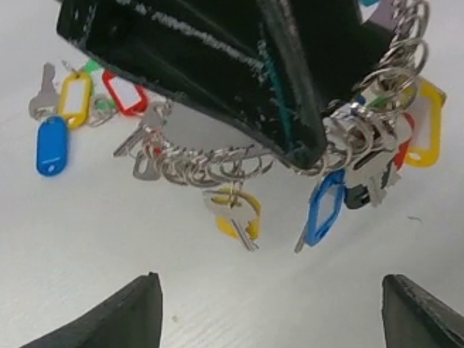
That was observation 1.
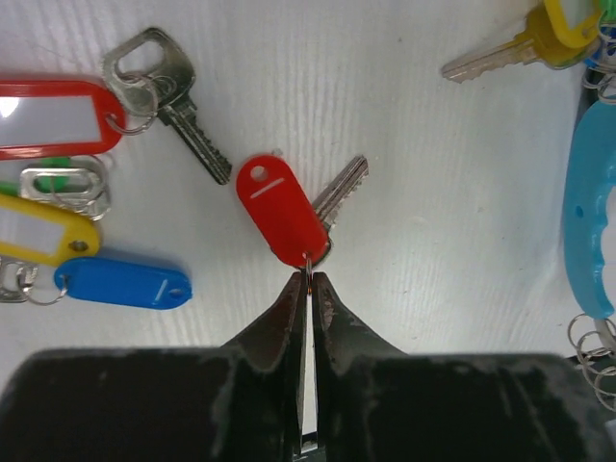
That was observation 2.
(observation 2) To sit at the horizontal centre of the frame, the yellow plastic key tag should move right.
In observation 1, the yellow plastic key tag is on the left.
